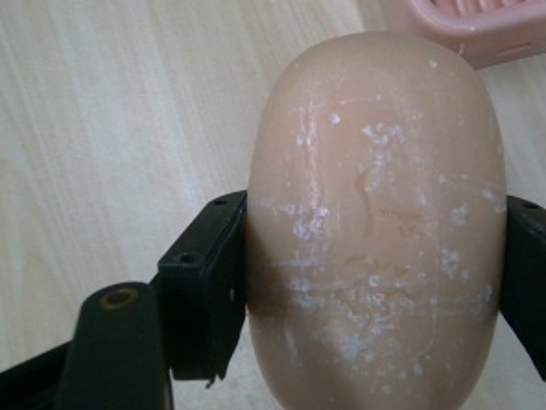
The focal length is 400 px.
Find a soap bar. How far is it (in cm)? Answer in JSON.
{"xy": [377, 189], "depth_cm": 7.0}
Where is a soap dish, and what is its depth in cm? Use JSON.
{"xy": [502, 13], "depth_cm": 13.8}
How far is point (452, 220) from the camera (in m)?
0.072
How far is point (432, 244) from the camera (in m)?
0.071
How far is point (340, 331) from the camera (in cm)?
7.1
